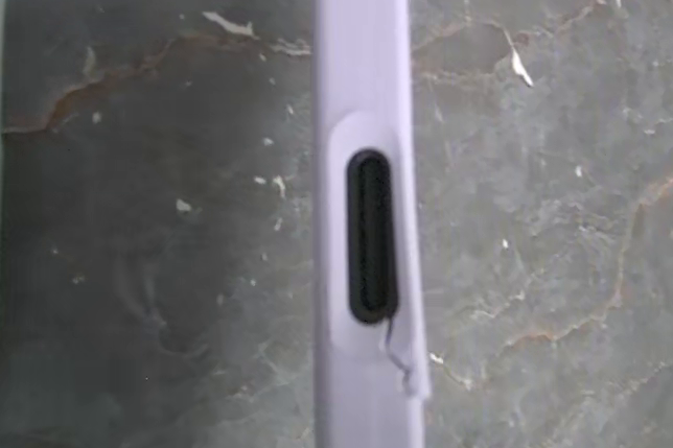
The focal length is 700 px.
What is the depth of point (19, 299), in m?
0.131
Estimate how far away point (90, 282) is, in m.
0.141
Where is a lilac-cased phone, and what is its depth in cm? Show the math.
Pixel: (366, 13)
Edge pixels: (317, 326), (425, 324)
Size in pixels = √((425 − 317)² + (326 − 324)²) = 108 px
Real size ≈ 1.2 cm
Depth = focal length × real size / size in pixels = 700 × 1.2 / 108 = 7.8 cm
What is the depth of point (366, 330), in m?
0.079
